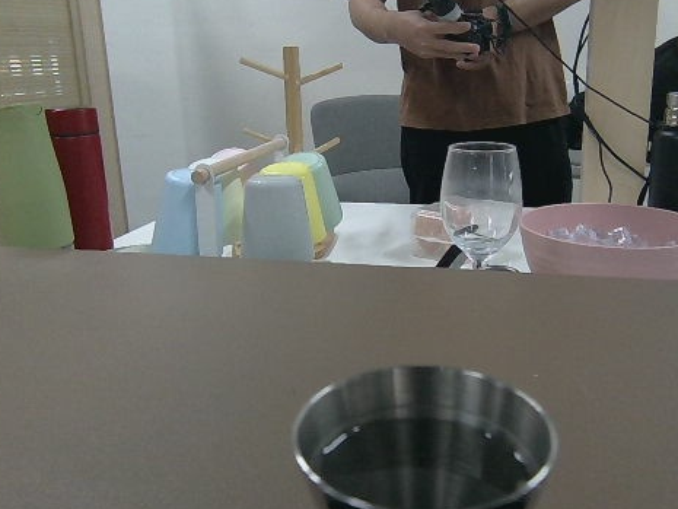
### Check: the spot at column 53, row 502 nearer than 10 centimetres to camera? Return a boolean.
False

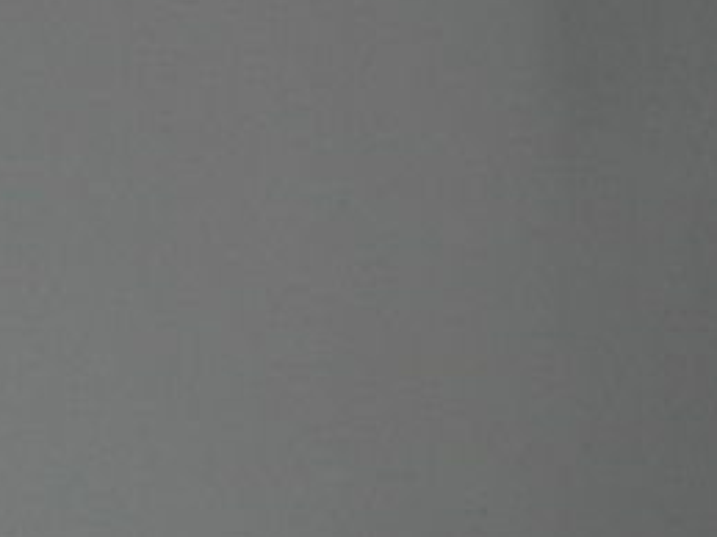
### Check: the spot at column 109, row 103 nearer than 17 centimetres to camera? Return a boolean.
False

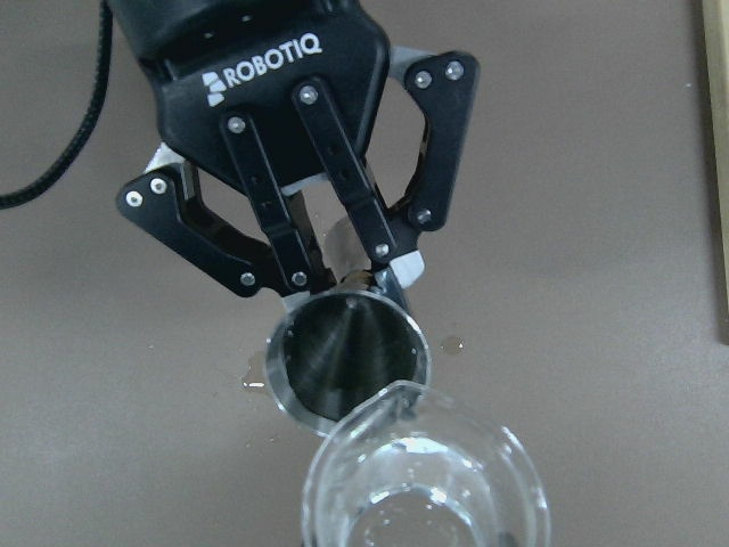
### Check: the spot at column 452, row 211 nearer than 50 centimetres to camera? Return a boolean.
True

